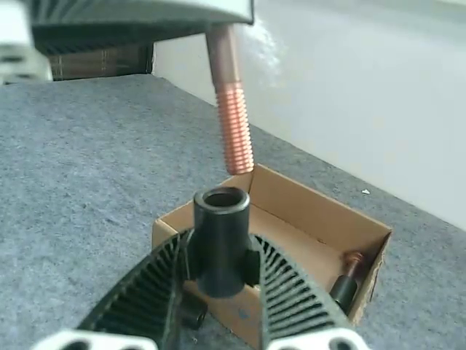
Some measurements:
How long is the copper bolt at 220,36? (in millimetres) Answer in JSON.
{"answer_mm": 47}
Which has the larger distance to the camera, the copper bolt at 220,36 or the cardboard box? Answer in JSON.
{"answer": "cardboard box"}
